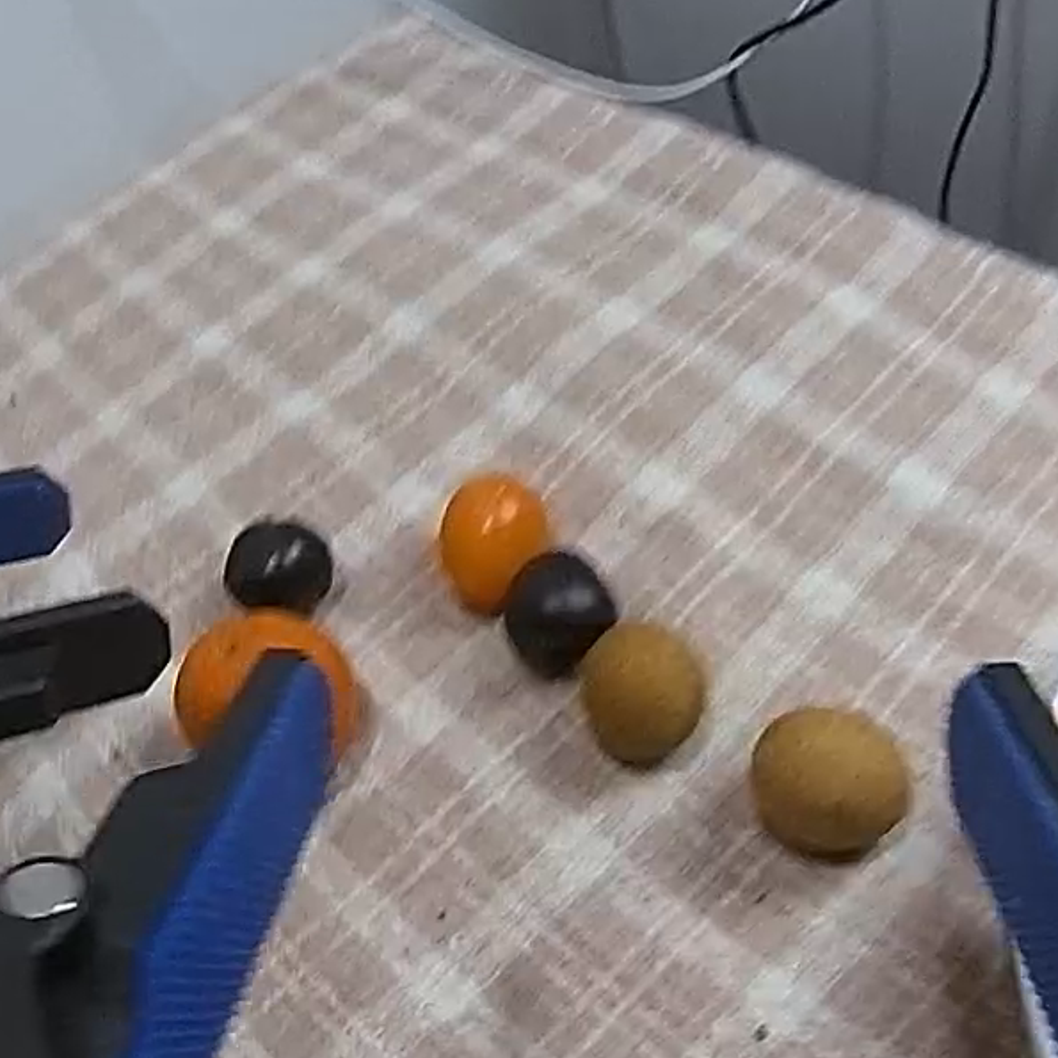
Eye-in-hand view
A grasp on the small brown fruit at pixel 646,694 requires a jaw opening of about 26 mm.
